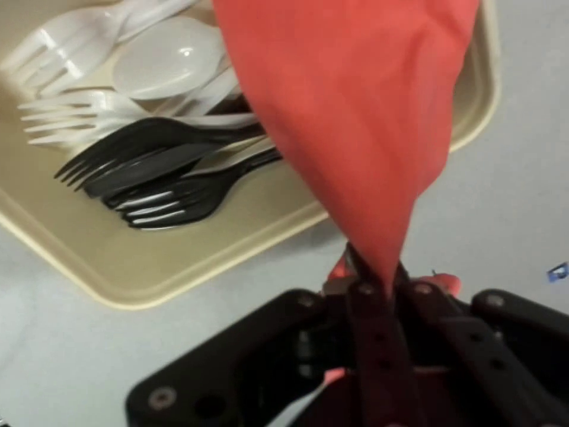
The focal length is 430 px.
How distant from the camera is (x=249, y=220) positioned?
0.23 metres

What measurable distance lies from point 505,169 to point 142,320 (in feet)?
0.89

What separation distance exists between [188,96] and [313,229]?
12.9 cm

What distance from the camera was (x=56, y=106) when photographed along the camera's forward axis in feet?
0.62

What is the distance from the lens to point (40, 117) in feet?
0.62

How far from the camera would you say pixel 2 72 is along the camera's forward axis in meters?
0.18

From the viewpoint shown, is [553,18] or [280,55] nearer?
[280,55]

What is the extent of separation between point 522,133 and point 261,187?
18.1 cm

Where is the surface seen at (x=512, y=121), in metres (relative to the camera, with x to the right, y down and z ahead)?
(0.146, -0.059, 0.278)

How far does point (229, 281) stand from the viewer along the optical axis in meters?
0.30

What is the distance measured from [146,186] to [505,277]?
0.32 meters

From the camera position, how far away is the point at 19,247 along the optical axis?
0.24 m

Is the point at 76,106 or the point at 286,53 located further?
the point at 76,106

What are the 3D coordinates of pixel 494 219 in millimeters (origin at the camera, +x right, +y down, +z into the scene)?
(160, 5, 332)

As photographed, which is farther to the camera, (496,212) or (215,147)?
(496,212)

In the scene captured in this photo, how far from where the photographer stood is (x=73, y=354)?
0.984ft

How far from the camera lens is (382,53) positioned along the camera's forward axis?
0.457 feet
